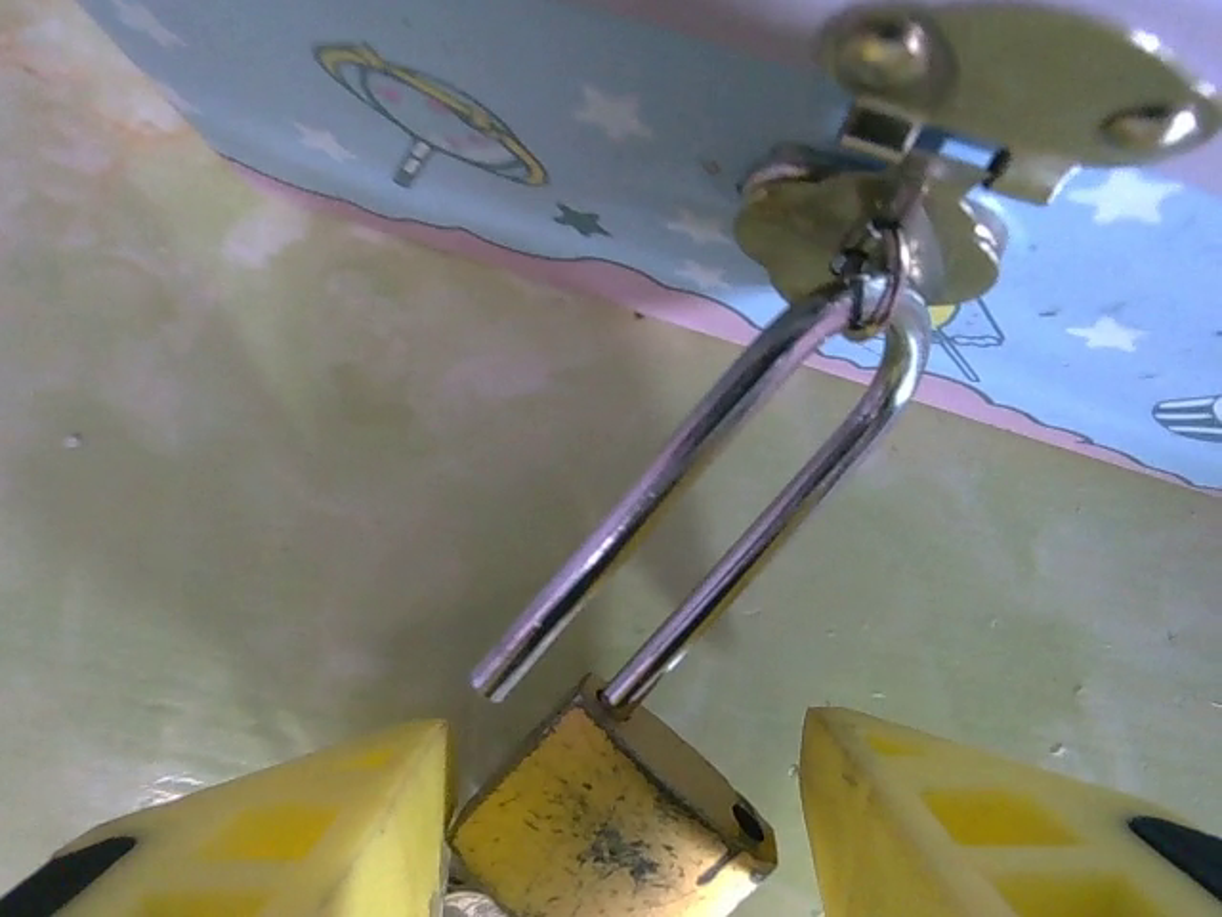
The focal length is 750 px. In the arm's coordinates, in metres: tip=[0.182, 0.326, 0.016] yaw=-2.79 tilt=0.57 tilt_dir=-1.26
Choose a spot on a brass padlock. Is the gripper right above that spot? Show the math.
Brass padlock: at (602, 814)
Where the gripper would land: (630, 751)
Error right in the image ≈ -0.004 m
Error up in the image ≈ -0.004 m
Image right, in the arm's axes = (cos(yaw), sin(yaw)) = (cos(-2.79), sin(-2.79)) = (-0.939, -0.344)
Image up, in the arm's axes = (-sin(yaw), cos(yaw)) = (0.344, -0.939)
Move = error right × image right + error up × image up = -0.004 × (-0.939, -0.344) + (-0.004) × (0.344, -0.939) = (0.002, 0.005) m
Target = tip + move = (0.182, 0.326) + (0.002, 0.005) = (0.184, 0.331) m
Distance to move = √(0.002² + 0.005²) = 0.005 m
Lined up (within 0.02 m)? 0.005 < 0.02, so yes
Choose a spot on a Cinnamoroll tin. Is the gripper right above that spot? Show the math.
Cinnamoroll tin: at (573, 115)
Where the gripper would land: (630, 751)
Error right in the image ≈ -0.005 m
Error up in the image ≈ 0.060 m
Image right, in the arm's axes = (cos(yaw), sin(yaw)) = (cos(-2.79), sin(-2.79)) = (-0.939, -0.344)
Image up, in the arm's axes = (-sin(yaw), cos(yaw)) = (0.344, -0.939)
Move = error right × image right + error up × image up = -0.005 × (-0.939, -0.344) + 0.060 × (0.344, -0.939) = (0.025, -0.055) m
Target = tip + move = (0.182, 0.326) + (0.025, -0.055) = (0.207, 0.271) m
Distance to move = √(0.025² + (-0.055)²) = 0.060 m
Lined up (within 0.02 m)? 0.060 ≥ 0.02, so no
